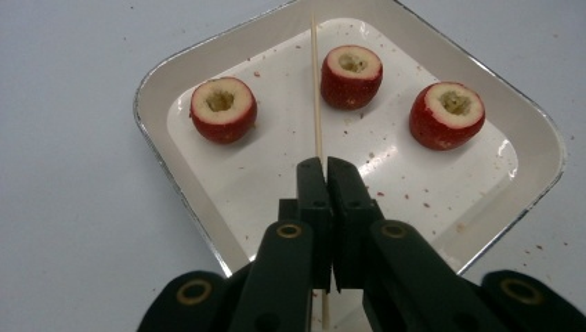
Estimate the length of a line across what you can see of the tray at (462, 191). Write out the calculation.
Actual size ≈ 17.6 cm
Opposite edges: (147, 139), (557, 134)
Size in the image = √((557 − 147)² + (139 − 134)²) = 410 px
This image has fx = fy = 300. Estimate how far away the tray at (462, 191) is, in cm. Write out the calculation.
Distance = focal length × actual size ÷ size in the image = 300 × 17.6 ÷ 410 = 12.9 cm
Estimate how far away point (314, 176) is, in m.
0.09
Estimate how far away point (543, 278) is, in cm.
12.0
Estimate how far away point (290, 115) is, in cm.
14.9
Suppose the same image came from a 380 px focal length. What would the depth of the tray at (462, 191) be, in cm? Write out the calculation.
Distance = focal length × actual size ÷ size in the image = 380 × 17.6 ÷ 410 = 16.3 cm
